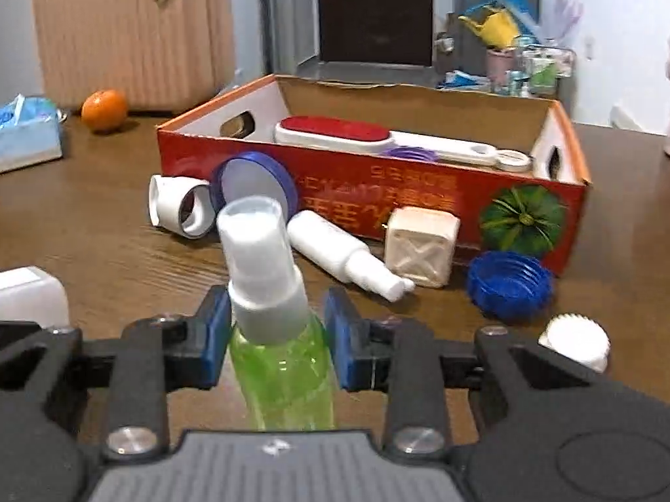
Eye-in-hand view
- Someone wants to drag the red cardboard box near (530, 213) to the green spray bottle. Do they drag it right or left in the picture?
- left
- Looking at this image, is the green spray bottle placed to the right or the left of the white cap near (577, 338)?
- left
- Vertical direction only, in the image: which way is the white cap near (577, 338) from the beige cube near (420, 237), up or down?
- down
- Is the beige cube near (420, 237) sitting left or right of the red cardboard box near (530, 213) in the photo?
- left
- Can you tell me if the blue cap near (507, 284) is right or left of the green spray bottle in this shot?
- right
